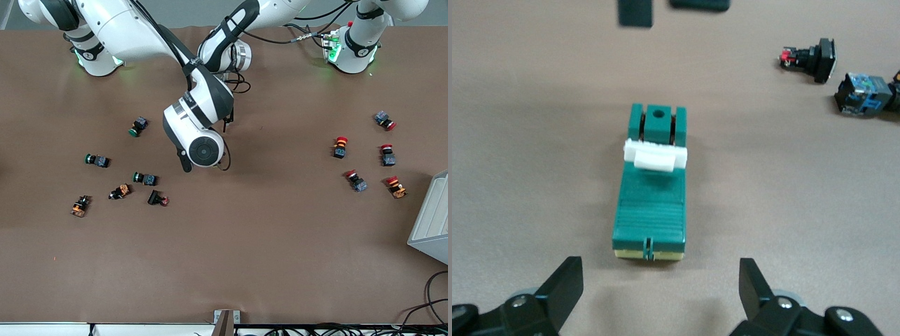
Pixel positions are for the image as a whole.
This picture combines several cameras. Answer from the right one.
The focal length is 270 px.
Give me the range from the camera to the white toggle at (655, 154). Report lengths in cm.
The white toggle at (655, 154) sits about 17.3 cm away.
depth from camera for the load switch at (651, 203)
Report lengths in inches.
It's 6.8 in away.
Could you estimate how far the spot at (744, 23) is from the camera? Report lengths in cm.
41.7 cm from the camera.
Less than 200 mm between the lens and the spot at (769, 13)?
no
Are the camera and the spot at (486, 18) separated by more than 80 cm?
no
